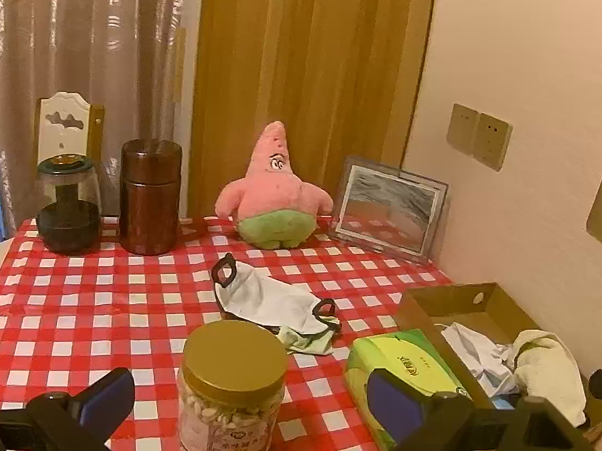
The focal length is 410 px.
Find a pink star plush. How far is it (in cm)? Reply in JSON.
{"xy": [276, 193], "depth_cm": 72.3}
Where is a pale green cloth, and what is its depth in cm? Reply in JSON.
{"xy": [308, 343], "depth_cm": 55.0}
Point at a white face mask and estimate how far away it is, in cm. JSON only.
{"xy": [276, 299], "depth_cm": 61.2}
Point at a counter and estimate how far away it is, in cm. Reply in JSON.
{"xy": [89, 312], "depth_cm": 56.7}
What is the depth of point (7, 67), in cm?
123.1
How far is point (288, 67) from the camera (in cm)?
73.5
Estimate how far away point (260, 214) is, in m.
0.732
